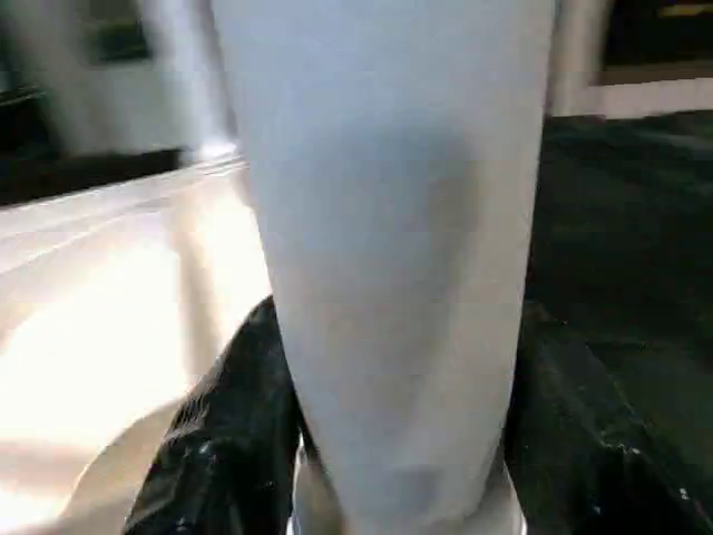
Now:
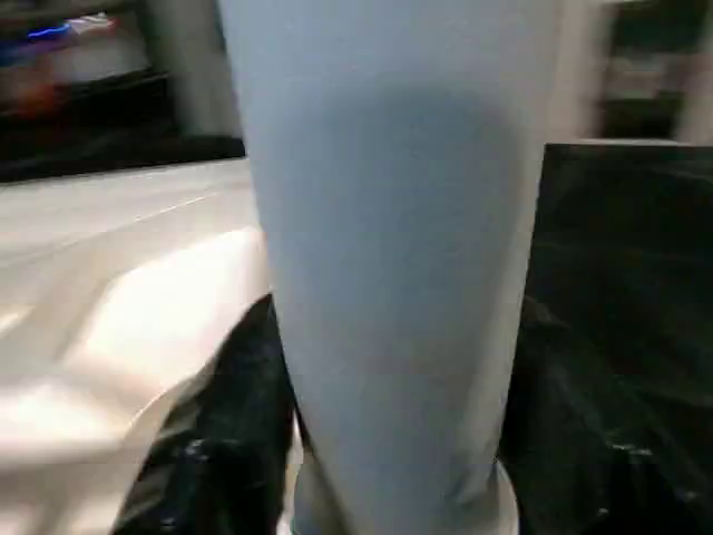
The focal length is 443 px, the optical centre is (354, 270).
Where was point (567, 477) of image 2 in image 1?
on the gripper
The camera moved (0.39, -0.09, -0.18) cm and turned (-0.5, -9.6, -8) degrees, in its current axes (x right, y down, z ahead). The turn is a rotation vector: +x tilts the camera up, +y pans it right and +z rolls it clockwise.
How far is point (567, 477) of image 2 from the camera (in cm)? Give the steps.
Match in image 1: it moves with the camera, so can't triangulate
Depth ~ 6.4 cm
